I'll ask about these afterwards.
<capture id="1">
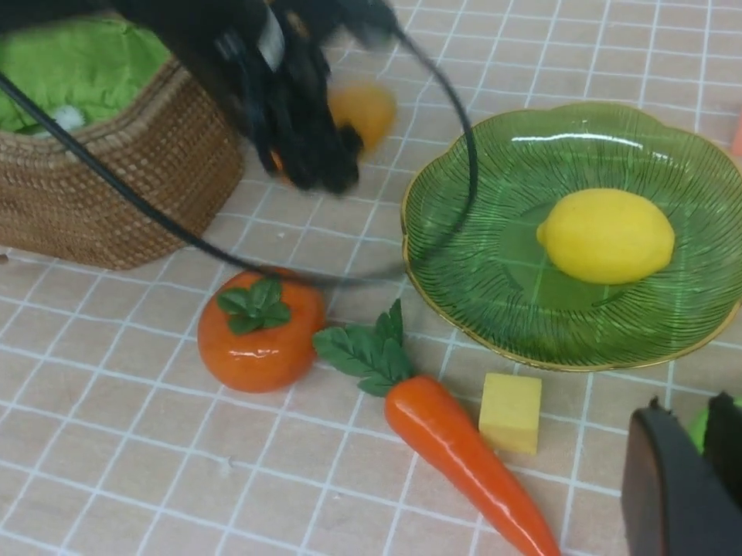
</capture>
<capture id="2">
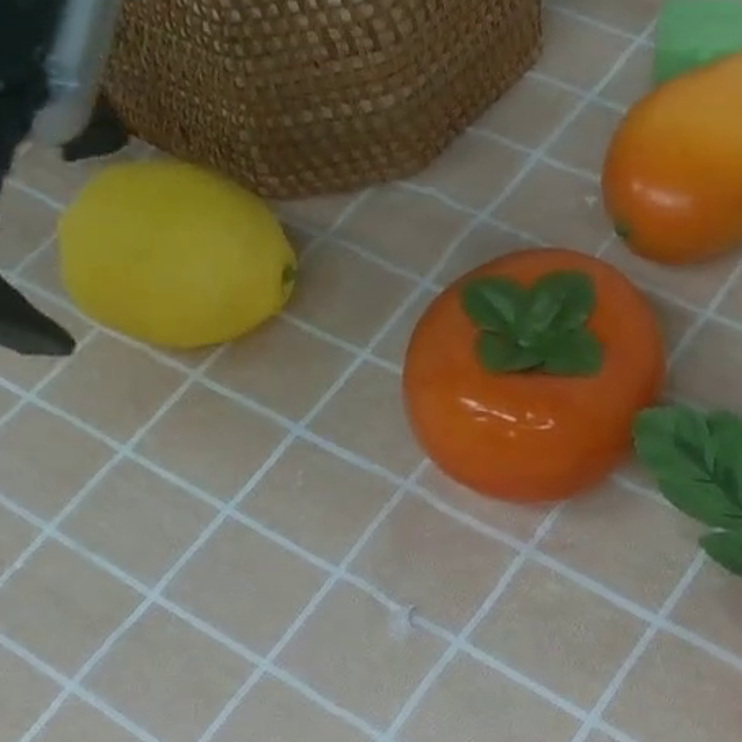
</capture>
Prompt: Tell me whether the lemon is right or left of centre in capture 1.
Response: Right.

